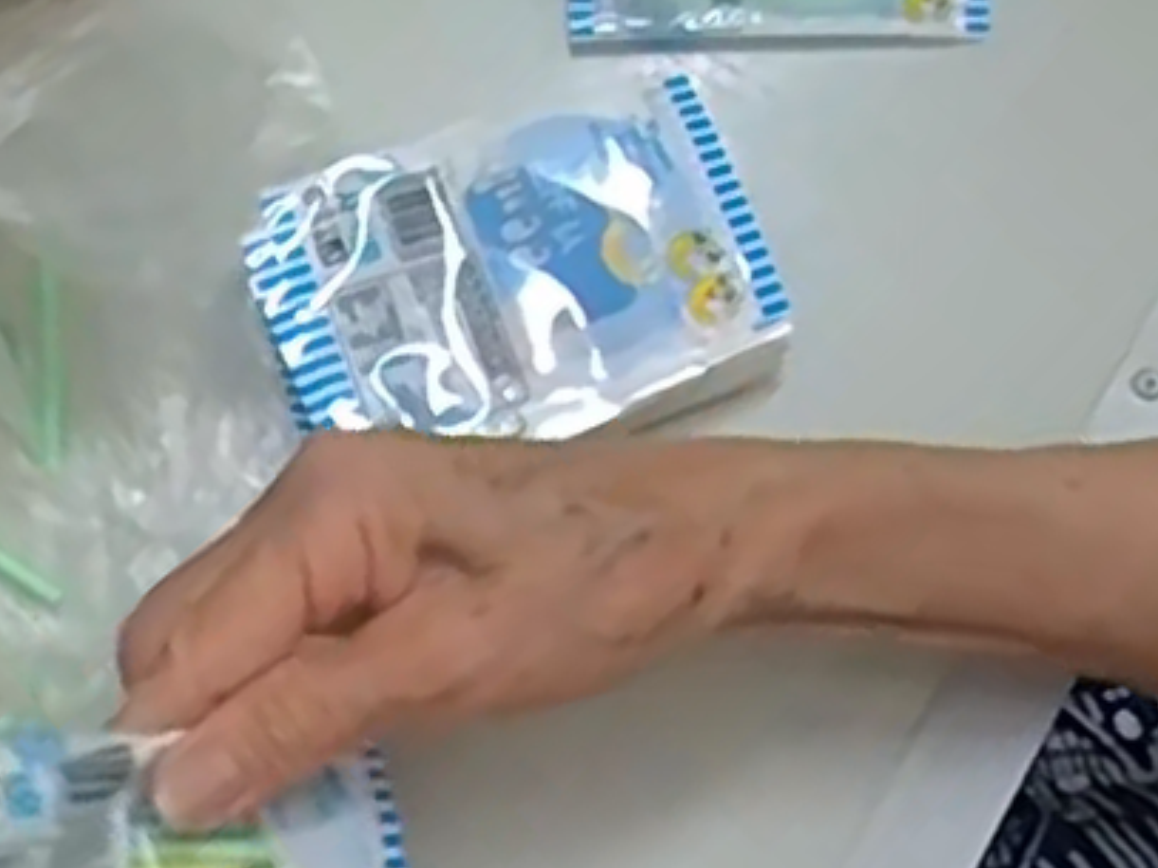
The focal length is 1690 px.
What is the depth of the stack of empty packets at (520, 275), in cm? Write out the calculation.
Edges: (274, 351), (762, 227)
Physical size ≈ 11.6 cm
Size in pixels = √((762 − 274)² + (351 − 227)²) = 504 px
Distance from the camera = focal length × physical size / size in pixels = 1690 × 11.6 / 504 = 38.9 cm
